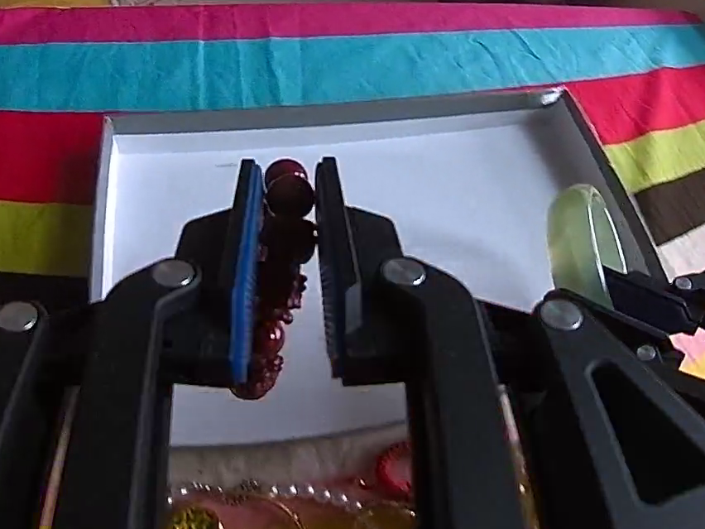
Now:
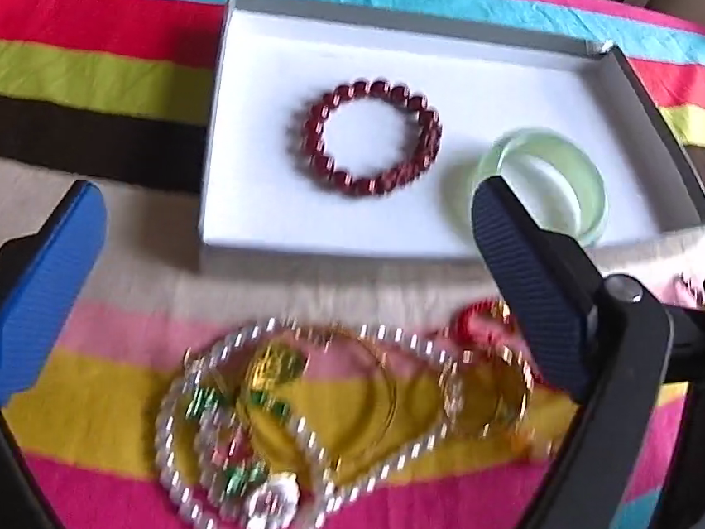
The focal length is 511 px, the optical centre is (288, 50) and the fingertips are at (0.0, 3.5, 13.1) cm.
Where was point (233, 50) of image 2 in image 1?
[118, 184]
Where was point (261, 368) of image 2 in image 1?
out of view
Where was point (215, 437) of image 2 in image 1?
out of view
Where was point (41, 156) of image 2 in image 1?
out of view
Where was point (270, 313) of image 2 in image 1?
[182, 477]
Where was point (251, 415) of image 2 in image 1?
out of view
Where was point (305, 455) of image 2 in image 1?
out of view
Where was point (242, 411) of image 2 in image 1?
out of view
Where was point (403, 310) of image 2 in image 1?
[316, 461]
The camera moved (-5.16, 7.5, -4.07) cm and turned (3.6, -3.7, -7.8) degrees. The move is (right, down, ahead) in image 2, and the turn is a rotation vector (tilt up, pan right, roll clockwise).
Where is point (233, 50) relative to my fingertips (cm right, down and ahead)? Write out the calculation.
Match in image 1: (118, 184)
Lens distortion: small
Corrected for the turn = (118, 184) rotated by (-3.6, 3.7, 7.8) degrees = (133, 194)
Shift in y = 194 − 50 = 144 px
Pixels from centre = 194 − 50 = 144 px
Depth = (focal length × move down − pixels from centre × move ahead) / shift = (511 × 7.5 − 144 × (-4.07)) / 144 = (3832.5 − (-586.08)) / 144 = 4418.58 / 144 = 30.7 cm
Right of the camera = (x − centre x) × depth / focal length = (233 − 288) × 30.7 / 511 = -3.3 cm
Down from the camera = (y − centre y) × depth / focal length = (50 − 50) × 30.7 / 511 = 0.0 cm
From the fingertips = (right, down, depth) − fingertips = (-3.3, 0.0, 30.7) − (0.0, 3.5, 13.1) = (-3.3, -3.5, 17.6) cm
Between the fingers? no
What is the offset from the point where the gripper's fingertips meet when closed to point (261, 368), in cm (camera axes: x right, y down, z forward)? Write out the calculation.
Match in image 1: out of view, so can't triangulate
Depth by eye ≈ 16.2 cm
Right of the camera ≈ -1.0 cm
Down from the camera ≈ 11.7 cm
From the fingertips = (right, down, depth) − fingertips = (-1.0, 11.7, 16.2) − (0.0, 3.5, 13.1) = (-1.0, 8.2, 3.1) cm
Between the fingers? no
